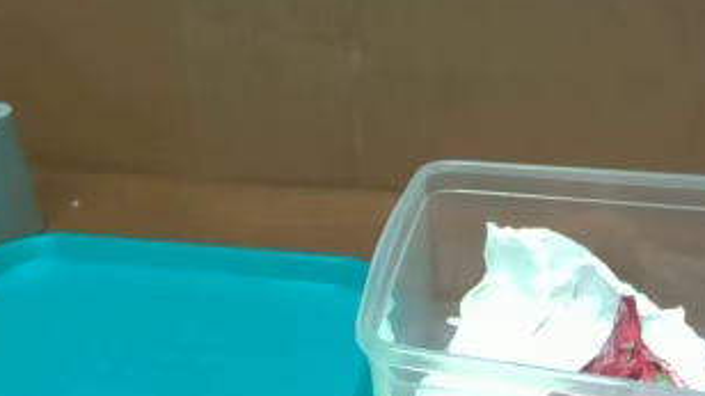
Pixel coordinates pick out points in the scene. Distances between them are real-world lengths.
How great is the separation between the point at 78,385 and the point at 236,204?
25.3cm

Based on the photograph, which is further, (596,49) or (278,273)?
(596,49)

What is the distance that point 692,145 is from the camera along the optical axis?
1.892 ft

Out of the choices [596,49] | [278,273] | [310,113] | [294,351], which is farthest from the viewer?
[310,113]

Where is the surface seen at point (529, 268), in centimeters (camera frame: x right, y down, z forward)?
(9.6, 3.9, 41.5)

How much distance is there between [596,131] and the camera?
1.925ft

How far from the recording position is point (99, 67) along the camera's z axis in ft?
2.160

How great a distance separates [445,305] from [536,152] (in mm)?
213

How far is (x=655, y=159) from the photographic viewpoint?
23.11 inches

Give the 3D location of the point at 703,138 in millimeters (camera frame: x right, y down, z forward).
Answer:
(258, -44, 572)

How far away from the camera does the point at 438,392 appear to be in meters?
0.262

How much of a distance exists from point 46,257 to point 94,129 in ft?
0.630

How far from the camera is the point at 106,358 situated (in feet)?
1.384

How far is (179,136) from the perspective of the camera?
0.669m

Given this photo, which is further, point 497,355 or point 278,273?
point 278,273

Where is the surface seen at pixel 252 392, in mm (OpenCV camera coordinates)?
(-54, 105, 394)

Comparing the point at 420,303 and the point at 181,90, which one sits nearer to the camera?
the point at 420,303

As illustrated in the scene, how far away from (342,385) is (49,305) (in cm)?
21.1

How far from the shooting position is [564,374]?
0.251 meters

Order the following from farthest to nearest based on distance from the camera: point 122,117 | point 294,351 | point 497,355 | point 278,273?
point 122,117
point 278,273
point 294,351
point 497,355

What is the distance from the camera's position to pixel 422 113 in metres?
0.611

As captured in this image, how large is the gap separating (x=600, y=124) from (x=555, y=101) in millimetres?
39

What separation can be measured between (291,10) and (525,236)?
289 millimetres
